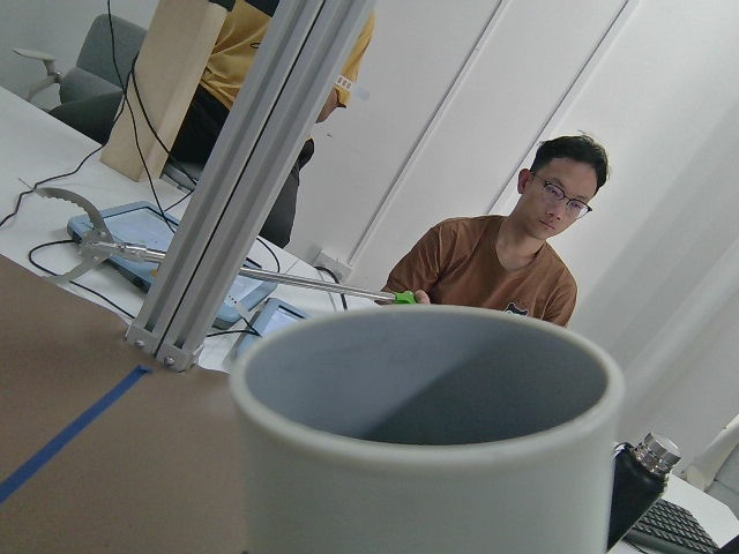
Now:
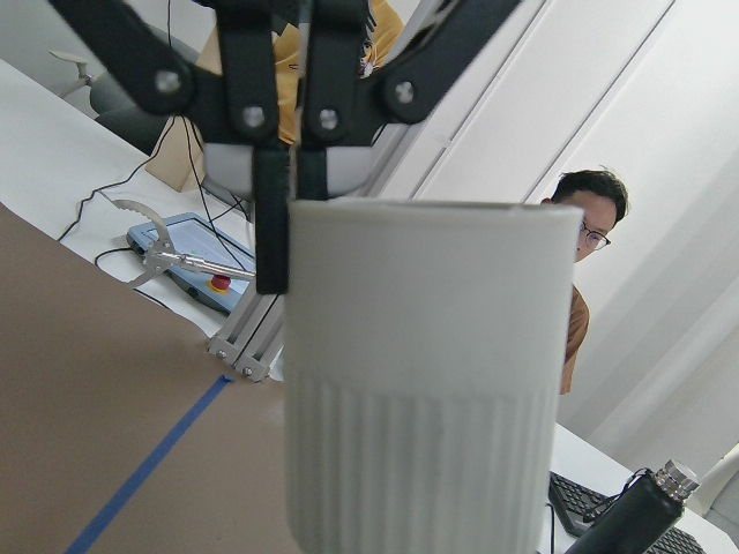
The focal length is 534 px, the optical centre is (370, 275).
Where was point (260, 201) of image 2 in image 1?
moved
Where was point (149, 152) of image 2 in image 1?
[104, 142]
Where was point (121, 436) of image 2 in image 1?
[1, 437]
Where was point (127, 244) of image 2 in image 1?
[68, 235]
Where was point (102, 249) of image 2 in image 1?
[39, 242]
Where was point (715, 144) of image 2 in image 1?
[704, 107]
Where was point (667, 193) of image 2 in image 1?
[658, 160]
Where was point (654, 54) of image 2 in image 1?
[636, 17]
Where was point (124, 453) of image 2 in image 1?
[0, 455]
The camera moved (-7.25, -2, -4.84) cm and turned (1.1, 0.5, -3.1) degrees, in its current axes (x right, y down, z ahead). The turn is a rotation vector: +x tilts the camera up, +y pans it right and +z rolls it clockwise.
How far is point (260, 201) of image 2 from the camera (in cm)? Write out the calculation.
Match in image 1: it moved, so can't triangulate
Estimated depth ≈ 12.6 cm
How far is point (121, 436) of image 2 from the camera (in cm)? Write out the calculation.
Match in image 1: (1, 437)
Lens distortion: small
Corrected for the turn = (1, 437) rotated by (-1.1, -0.5, 3.1) degrees = (-17, 429)
Parallax in x = -17 - 121 = -138 px
Pixels from centre = -17 - 370 = -387 px
Depth = (focal length × move right - pixels from centre × move ahead) / parallax = (534 × (-7.25) - (-387) × (-4.84)) / (-138) = (-3871.5 - 1873.08) / (-138) = -5744.58 / (-138) = 41.6 cm
